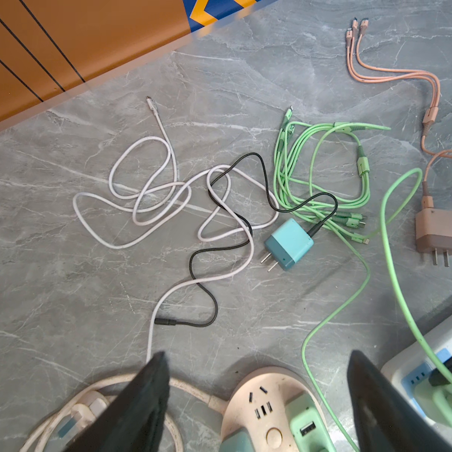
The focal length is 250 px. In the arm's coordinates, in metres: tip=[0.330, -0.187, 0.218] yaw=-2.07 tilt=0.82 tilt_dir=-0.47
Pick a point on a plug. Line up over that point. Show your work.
Plug: at (440, 237)
Spot straight below the gripper: (262, 337)
Error right in the picture ≈ 0.204 m
Error up in the picture ≈ 0.099 m
Picture right, in the arm's axes = (cos(yaw), sin(yaw)) = (cos(-2.07), sin(-2.07)) = (-0.479, -0.878)
Picture up, in the arm's axes = (-sin(yaw), cos(yaw)) = (0.878, -0.479)
Move = error right · picture right + error up · picture up = 0.204 · (-0.479, -0.878) + 0.099 · (0.878, -0.479) = (-0.011, -0.227) m
New position = tip + move = (0.330, -0.187) + (-0.011, -0.227) = (0.319, -0.414) m
Length of the move = √((-0.011)² + (-0.227)²) = 0.227 m
Already lined up (within 0.02 m)? 0.227 ≥ 0.02, so no
